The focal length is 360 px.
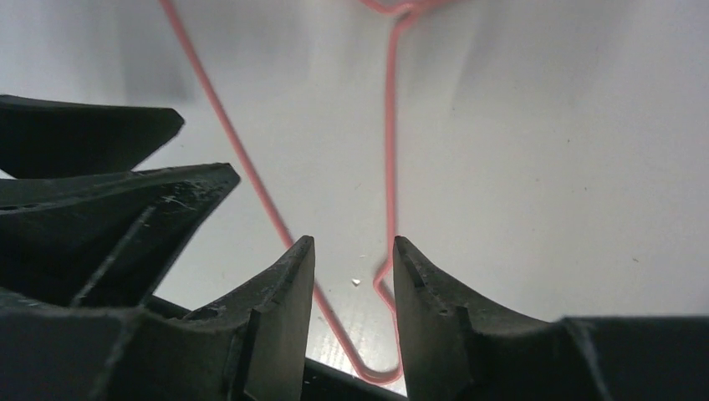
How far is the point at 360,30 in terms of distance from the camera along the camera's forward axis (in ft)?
0.63

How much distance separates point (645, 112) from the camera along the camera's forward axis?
0.17m

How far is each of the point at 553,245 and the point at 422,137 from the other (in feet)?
0.30

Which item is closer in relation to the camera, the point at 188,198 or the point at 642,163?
the point at 188,198

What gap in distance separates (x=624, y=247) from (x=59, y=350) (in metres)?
0.23

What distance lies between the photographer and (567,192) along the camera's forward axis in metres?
0.19

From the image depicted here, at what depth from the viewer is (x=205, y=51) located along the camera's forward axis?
0.706 ft

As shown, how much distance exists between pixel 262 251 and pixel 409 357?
6.34 inches

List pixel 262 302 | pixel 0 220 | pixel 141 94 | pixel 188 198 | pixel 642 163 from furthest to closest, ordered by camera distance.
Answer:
pixel 141 94 > pixel 642 163 > pixel 188 198 > pixel 0 220 > pixel 262 302

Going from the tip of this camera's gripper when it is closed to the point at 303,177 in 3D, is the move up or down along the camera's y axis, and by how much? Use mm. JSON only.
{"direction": "up", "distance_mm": 31}

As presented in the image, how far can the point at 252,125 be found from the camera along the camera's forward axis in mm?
220

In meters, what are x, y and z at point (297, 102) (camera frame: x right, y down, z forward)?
(-0.035, -0.057, 0.209)

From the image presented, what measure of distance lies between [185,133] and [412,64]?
150 mm

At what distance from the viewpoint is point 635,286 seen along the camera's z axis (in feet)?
0.62

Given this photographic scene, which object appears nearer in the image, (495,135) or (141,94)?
(495,135)

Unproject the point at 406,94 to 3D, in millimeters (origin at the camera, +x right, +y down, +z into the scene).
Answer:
(26, -57, 194)

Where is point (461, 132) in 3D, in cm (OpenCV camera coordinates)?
(5.5, -3.6, 19.2)

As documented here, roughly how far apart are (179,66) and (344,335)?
203mm

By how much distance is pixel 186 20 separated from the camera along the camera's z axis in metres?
0.21

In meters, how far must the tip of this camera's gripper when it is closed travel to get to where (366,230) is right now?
0.07

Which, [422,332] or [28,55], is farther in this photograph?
[28,55]

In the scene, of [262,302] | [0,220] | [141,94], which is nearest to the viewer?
[262,302]

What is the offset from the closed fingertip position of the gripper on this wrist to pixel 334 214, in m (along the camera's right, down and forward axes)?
(-0.012, -0.009, 0.072)

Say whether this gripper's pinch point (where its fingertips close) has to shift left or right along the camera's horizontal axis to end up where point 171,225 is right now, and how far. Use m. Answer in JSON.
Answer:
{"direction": "left", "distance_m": 0.077}

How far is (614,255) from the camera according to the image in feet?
0.62

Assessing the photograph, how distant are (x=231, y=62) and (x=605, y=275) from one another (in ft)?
0.80

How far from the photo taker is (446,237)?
8.21 inches
